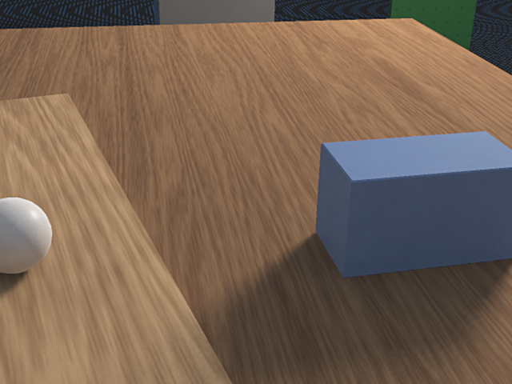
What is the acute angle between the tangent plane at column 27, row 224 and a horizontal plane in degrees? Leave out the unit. 52
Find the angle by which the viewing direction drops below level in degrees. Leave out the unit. 27
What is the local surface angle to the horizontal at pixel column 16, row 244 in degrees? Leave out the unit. 76
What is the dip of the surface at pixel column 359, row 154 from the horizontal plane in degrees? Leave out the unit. 0
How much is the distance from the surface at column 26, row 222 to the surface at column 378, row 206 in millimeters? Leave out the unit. 174
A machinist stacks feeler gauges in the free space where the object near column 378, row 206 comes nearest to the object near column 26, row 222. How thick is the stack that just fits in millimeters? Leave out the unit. 146
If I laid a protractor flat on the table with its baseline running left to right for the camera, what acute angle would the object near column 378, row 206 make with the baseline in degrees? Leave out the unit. 12
